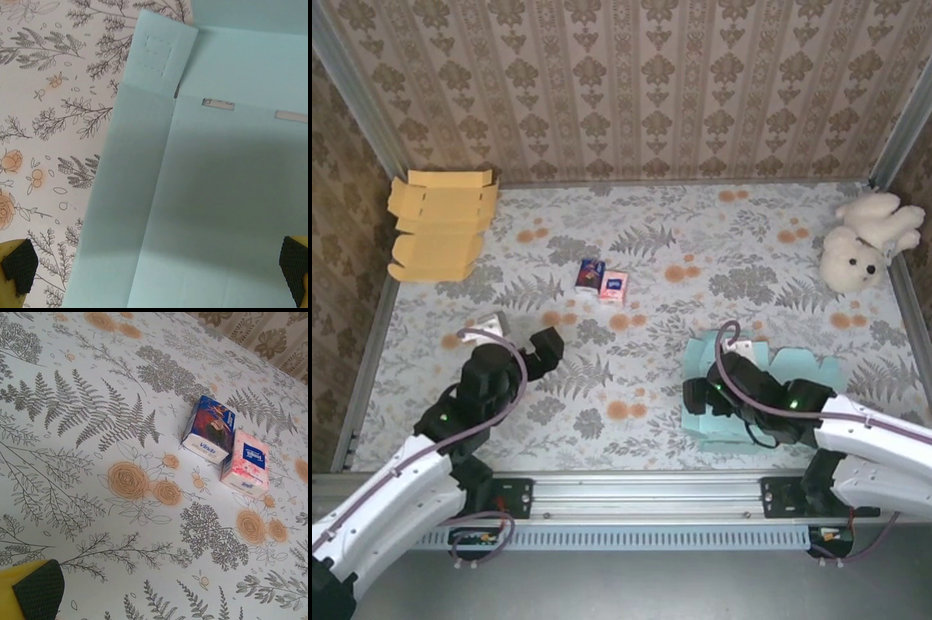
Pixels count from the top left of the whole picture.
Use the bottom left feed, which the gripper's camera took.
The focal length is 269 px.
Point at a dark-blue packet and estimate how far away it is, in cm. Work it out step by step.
Position in the image: (208, 430)
Endpoints: (190, 418), (233, 442)
Size in the image = √((233 - 190)² + (442 - 418)²) = 49 px
Real size ≈ 5.8 cm
Distance = focal length · real size / size in the image = 269 · 5.8 / 49 = 31.8 cm
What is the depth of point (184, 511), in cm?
26.9
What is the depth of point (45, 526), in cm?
20.0
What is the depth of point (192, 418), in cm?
31.7
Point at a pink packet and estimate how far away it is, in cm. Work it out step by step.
Position in the image: (248, 462)
Endpoints: (228, 457), (268, 471)
Size in the image = √((268 - 228)² + (471 - 457)²) = 42 px
Real size ≈ 5.2 cm
Distance = focal length · real size / size in the image = 269 · 5.2 / 42 = 33.3 cm
